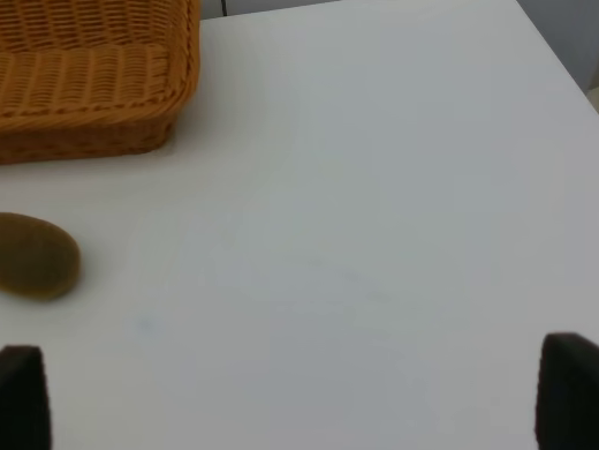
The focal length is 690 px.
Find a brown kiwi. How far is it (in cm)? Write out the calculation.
Location: (17, 253)
Edges: (9, 293), (30, 217)
Span in pixels = √((30 - 9)² + (293 - 217)²) = 79 px
Physical span ≈ 4.9 cm
Distance from the camera = focal length · physical span / span in pixels = 690 · 4.9 / 79 = 42.8 cm
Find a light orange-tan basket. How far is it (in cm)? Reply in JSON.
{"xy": [39, 132], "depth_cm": 50.2}
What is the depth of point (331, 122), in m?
0.56
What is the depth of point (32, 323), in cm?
44.5
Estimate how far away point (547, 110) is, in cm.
55.2
